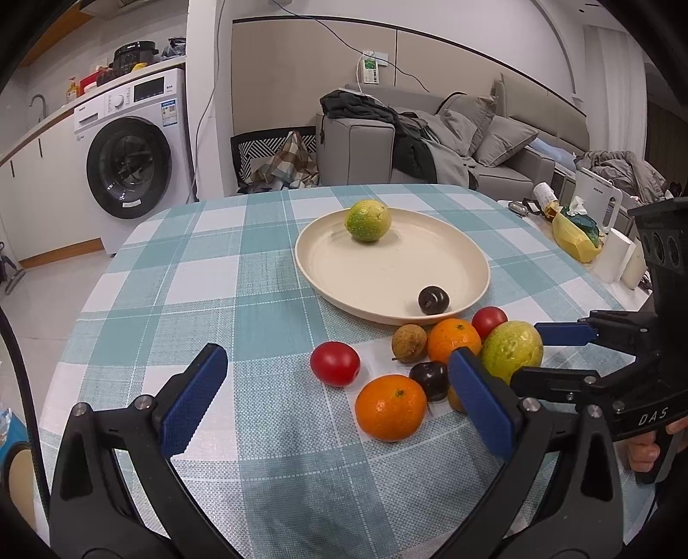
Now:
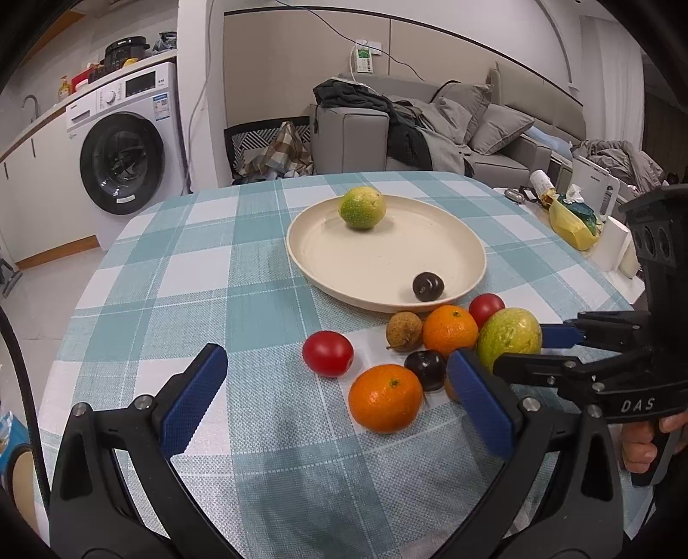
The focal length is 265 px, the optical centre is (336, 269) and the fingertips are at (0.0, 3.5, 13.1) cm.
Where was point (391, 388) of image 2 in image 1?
[397, 398]
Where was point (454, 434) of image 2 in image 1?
[456, 443]
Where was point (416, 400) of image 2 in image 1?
[420, 409]
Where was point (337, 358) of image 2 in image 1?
[344, 368]
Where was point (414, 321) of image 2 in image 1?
[419, 333]
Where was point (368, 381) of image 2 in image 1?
[374, 391]
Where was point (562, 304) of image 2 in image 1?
[563, 316]
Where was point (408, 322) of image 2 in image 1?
[413, 334]
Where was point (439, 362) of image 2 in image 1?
[443, 373]
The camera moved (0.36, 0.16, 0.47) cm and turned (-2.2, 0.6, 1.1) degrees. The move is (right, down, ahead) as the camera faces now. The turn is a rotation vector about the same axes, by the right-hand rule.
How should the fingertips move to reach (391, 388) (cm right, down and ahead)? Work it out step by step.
Match in image 1: (397, 398)
Lens distortion: too large to triangulate
Depth ≈ 12.2 cm
Right of the camera ≈ 2.8 cm
Down from the camera ≈ 6.0 cm
Offset = (right, down, depth) - fingertips = (2.8, 6.0, 12.2) - (0.0, 3.5, 13.1) = (2.8, 2.5, -0.9) cm
Between the fingers? no
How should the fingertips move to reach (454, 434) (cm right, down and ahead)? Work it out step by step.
Match in image 1: (456, 443)
Lens distortion: too large to triangulate
Depth ≈ 12.6 cm
Right of the camera ≈ 7.2 cm
Down from the camera ≈ 10.1 cm
Offset = (right, down, depth) - fingertips = (7.2, 10.1, 12.6) - (0.0, 3.5, 13.1) = (7.2, 6.6, -0.5) cm
Between the fingers? no
